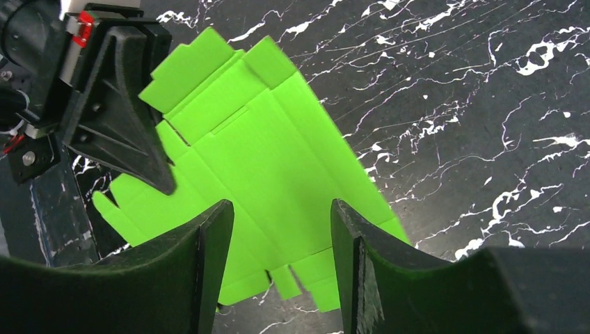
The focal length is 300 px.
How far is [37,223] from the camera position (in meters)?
0.388

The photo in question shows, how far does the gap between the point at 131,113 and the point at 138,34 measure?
0.167ft

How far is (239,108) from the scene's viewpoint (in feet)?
0.666

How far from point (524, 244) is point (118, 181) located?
1.174 feet

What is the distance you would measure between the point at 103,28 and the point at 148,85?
39 mm

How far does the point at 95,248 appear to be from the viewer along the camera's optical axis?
1.191ft

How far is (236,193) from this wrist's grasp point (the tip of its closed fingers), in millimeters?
92

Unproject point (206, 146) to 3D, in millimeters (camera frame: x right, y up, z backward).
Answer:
(-65, 17, -220)

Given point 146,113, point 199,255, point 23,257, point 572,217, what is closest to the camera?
point 199,255

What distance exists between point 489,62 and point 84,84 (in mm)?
357

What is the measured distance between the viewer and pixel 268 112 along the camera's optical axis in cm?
19.9

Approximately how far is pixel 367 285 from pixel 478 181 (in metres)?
0.260

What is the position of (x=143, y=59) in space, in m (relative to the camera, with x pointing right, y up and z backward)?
(-0.105, 0.076, -0.206)

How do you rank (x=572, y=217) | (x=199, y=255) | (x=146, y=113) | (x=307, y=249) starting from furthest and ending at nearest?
(x=572, y=217) → (x=307, y=249) → (x=146, y=113) → (x=199, y=255)

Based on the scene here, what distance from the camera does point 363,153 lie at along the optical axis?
31.5 cm

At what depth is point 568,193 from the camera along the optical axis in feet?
0.876

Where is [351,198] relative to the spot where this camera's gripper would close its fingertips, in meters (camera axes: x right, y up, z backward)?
(0.047, -0.003, -0.067)

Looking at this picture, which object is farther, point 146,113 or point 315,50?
point 315,50

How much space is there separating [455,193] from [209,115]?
235 millimetres

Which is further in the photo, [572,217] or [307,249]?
[572,217]

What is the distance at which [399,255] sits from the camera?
7.6 cm

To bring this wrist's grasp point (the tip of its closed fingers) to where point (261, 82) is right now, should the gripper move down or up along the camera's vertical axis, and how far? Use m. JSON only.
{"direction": "up", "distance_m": 0.073}

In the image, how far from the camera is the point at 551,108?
0.933 ft

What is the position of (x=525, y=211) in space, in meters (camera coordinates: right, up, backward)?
(0.209, -0.038, -0.271)

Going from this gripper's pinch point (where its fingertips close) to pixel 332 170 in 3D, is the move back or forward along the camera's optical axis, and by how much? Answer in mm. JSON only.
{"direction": "forward", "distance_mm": 59}

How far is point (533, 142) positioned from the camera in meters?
0.282

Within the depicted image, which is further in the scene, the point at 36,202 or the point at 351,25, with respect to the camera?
the point at 36,202
